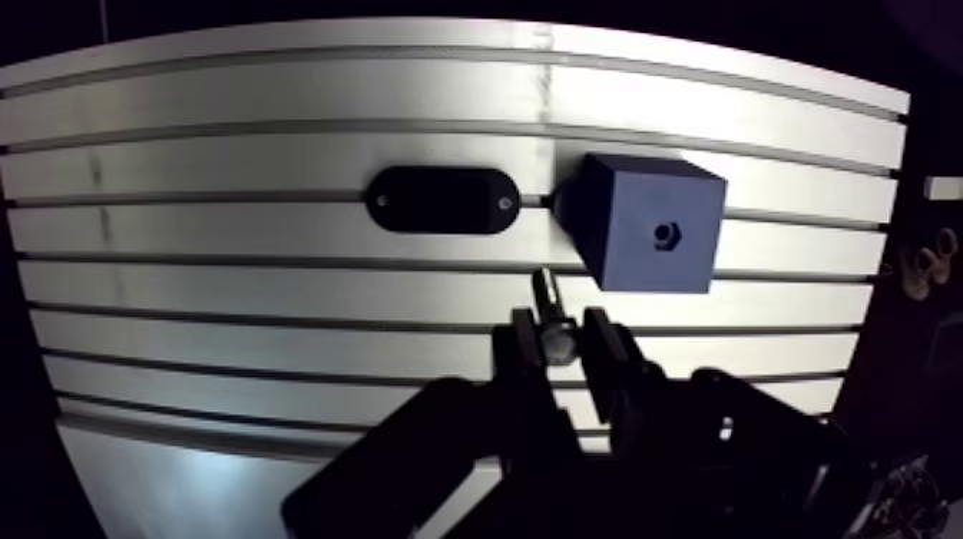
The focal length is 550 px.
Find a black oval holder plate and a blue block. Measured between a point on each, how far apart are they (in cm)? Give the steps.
Black oval holder plate: at (423, 199), depth ≈ 36.2 cm
Blue block: at (639, 204), depth ≈ 30.7 cm
Gap in the image plane ≈ 12.9 cm
Depth gap = 36.2 - 30.7 = 5.5 cm
Distance = √(gap in the image plane² + depth gap²) = √(12.9² + 5.5²) = 14.0 cm
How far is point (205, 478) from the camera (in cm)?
45.8
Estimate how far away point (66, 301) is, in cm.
40.6
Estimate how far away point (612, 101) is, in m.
0.351
